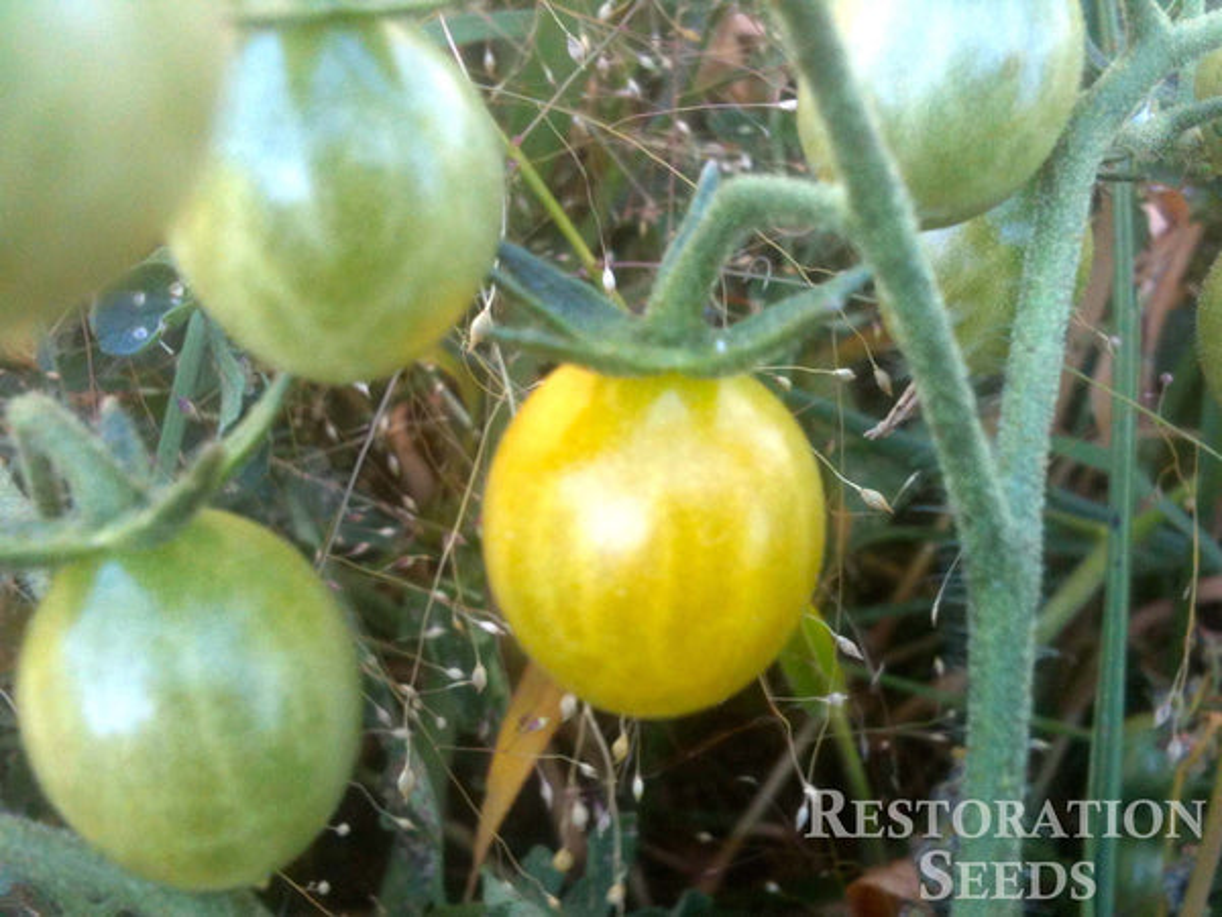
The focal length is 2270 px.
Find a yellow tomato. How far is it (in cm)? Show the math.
Position in the image: (654, 534)
Endpoints: (634, 380), (675, 714)
Size in pixels = √((675 − 634)² + (714 − 380)²) = 337 px
Physical size ≈ 2.3 cm
Depth = focal length × physical size ÷ size in pixels = 2270 × 2.3 ÷ 337 = 15.5 cm
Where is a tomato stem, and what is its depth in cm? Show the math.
Position in the image: (728, 235)
Endpoints: (646, 306), (813, 182)
Size in pixels = √((813 − 646)² + (306 − 182)²) = 208 px
Physical size ≈ 1.4 cm
Depth = focal length × physical size ÷ size in pixels = 2270 × 1.4 ÷ 208 = 15.3 cm
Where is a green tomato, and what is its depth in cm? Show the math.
Position in the image: (192, 702)
Endpoints: (172, 538), (212, 885)
Size in pixels = √((212 − 172)² + (885 − 538)²) = 349 px
Physical size ≈ 2.3 cm
Depth = focal length × physical size ÷ size in pixels = 2270 × 2.3 ÷ 349 = 15.0 cm
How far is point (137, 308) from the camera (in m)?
0.220
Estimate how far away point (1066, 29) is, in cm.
16.6
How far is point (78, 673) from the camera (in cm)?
14.8
